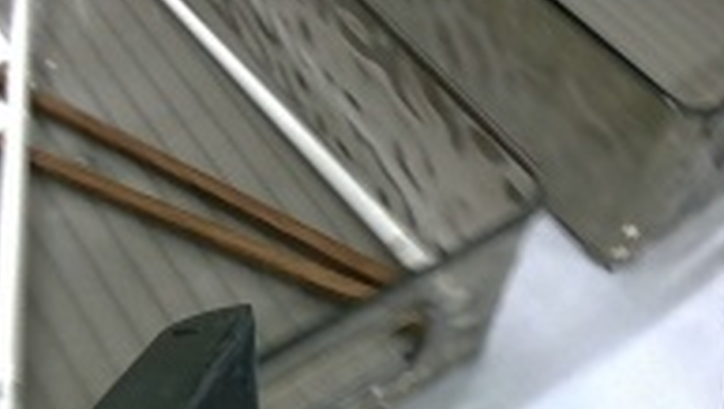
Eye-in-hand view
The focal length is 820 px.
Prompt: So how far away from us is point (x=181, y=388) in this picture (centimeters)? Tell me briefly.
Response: In this image, the depth of point (x=181, y=388) is roughly 8.0 centimeters.

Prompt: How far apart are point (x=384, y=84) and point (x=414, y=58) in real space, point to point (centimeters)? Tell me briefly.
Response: Straight-line distance, point (x=384, y=84) to point (x=414, y=58): 2.1 centimeters.

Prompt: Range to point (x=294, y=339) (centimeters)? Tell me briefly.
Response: The z-distance from the camera to point (x=294, y=339) is 16.2 centimeters.

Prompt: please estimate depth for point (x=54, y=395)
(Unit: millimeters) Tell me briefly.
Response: Point (x=54, y=395) lies at roughly 236 millimeters from the camera.

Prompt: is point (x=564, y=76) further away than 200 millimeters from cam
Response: yes

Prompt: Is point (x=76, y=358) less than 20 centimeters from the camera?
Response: no

